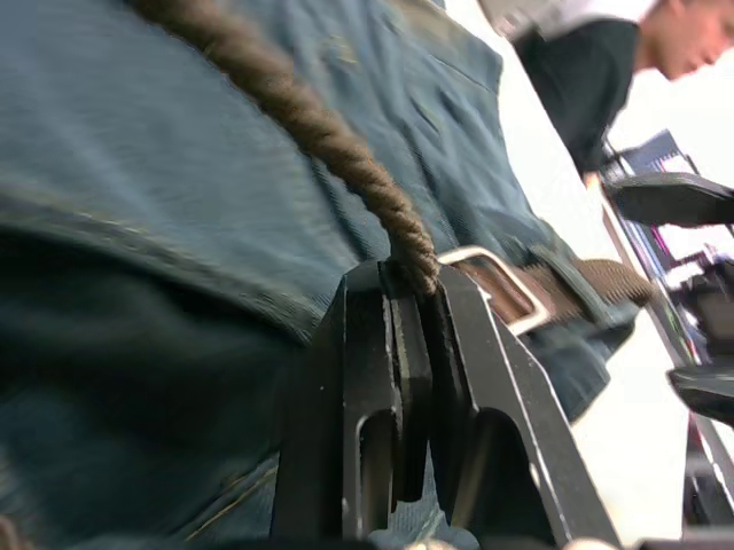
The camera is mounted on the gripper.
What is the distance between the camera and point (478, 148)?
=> 330 mm
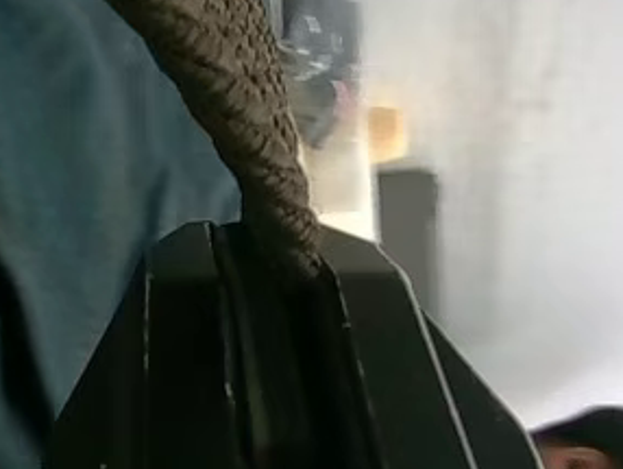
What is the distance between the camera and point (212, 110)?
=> 65 mm
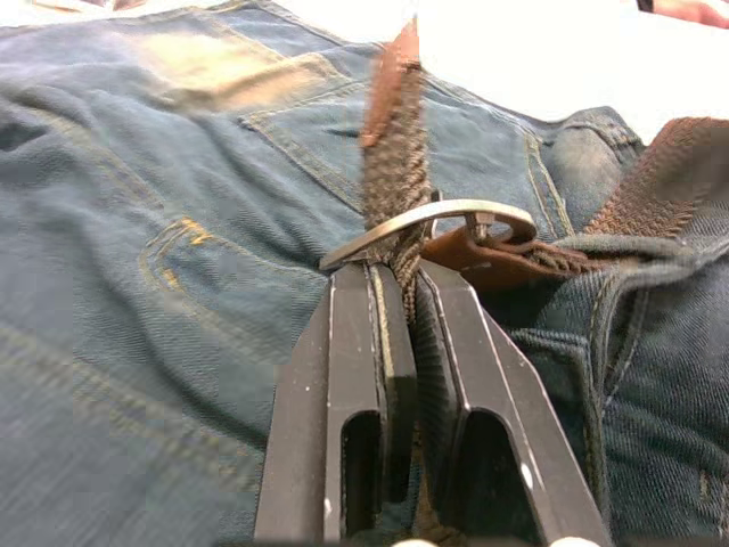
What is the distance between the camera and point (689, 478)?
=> 109 mm
